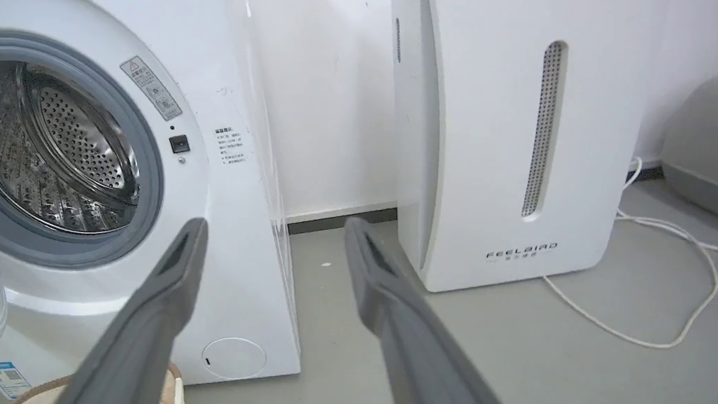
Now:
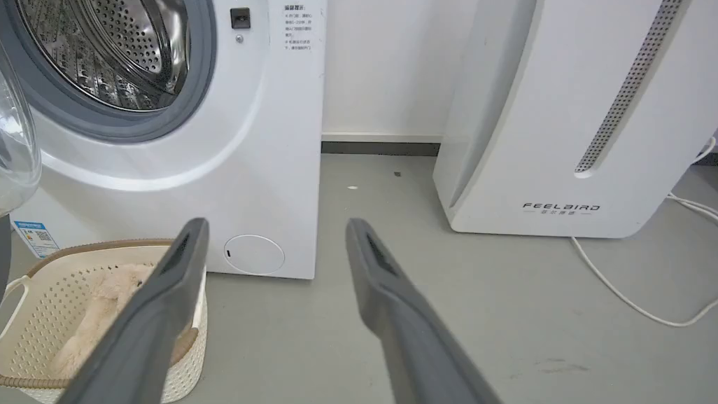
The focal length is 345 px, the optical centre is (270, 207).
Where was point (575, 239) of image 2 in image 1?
[547, 277]
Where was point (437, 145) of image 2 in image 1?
[394, 209]
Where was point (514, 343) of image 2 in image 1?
[515, 401]
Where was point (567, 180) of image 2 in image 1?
[518, 225]
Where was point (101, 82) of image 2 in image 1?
[65, 206]
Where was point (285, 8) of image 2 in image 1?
[216, 131]
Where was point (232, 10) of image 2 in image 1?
[171, 139]
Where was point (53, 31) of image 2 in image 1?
[16, 168]
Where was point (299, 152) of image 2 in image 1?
[257, 250]
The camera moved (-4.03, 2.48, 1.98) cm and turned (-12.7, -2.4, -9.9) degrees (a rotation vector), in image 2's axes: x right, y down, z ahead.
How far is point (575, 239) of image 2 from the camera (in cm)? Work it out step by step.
Same point in image 1: (547, 277)
Lens distortion: too large to triangulate
Estimated depth ≈ 72.9 cm
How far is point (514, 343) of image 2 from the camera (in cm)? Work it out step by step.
Same point in image 1: (515, 401)
Lens distortion: too large to triangulate
Estimated depth ≈ 57.3 cm
